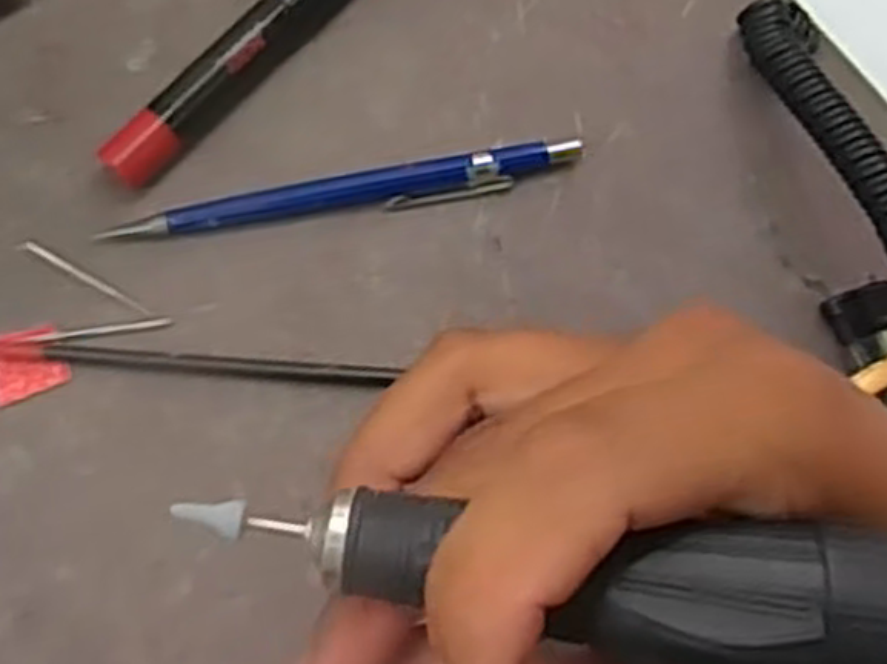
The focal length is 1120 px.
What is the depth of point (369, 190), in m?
0.32
